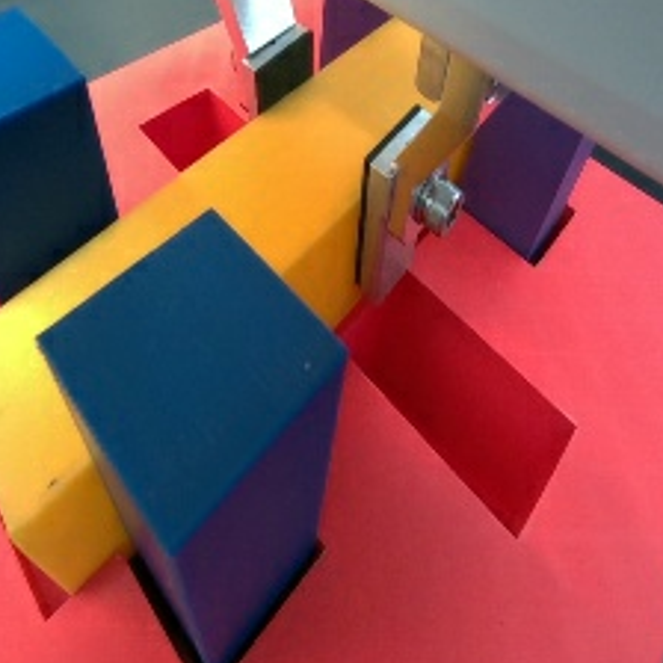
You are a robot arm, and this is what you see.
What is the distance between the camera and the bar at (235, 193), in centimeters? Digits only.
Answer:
11.2
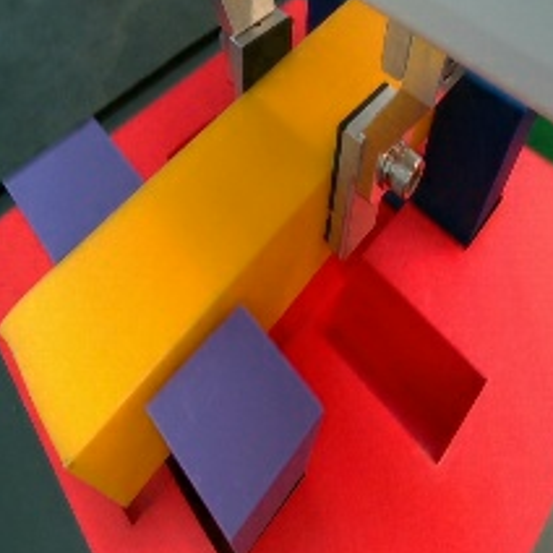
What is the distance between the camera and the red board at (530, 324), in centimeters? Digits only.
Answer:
16.2
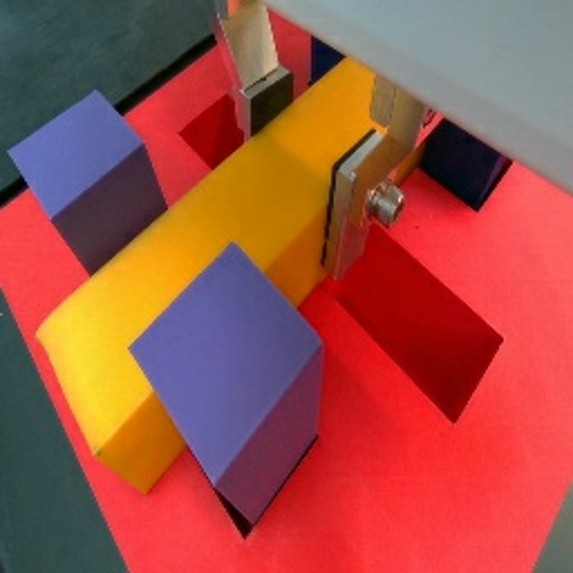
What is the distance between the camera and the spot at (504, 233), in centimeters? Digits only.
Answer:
14.6
